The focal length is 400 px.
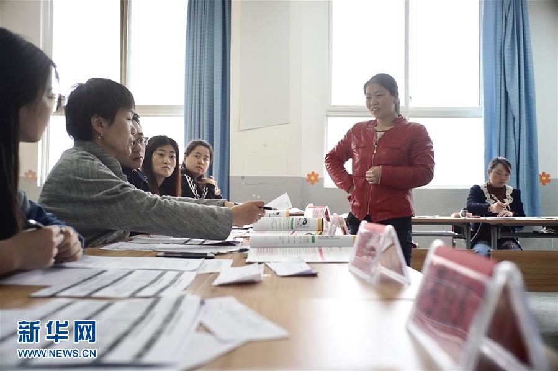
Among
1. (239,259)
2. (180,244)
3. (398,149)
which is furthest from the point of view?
(398,149)

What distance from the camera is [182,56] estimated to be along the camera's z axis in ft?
13.5

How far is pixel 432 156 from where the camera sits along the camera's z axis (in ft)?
6.31

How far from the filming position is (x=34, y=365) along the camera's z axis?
39 centimetres

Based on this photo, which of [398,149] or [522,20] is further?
[522,20]

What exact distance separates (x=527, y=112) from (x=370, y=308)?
4049 millimetres

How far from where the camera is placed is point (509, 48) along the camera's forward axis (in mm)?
3857

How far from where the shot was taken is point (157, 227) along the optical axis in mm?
1129

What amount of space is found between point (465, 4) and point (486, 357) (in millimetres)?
4523

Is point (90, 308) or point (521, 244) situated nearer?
point (90, 308)

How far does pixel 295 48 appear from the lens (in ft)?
12.1

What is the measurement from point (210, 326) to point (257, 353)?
0.29ft

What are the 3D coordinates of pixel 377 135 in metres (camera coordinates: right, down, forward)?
(0.50, -0.25, 2.02)

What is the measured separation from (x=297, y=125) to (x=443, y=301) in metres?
3.28

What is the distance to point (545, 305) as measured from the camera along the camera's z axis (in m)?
2.64

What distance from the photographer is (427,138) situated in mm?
1930

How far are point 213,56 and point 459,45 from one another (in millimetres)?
2487

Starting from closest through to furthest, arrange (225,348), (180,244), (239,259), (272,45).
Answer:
1. (225,348)
2. (239,259)
3. (180,244)
4. (272,45)

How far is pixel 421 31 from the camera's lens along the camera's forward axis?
13.3ft

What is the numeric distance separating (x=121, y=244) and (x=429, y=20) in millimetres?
3932

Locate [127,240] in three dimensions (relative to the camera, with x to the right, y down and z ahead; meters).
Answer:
(-0.52, 0.19, 1.37)

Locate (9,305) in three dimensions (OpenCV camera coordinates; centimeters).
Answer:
(-40, 18, 59)

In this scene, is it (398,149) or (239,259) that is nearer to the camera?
(239,259)
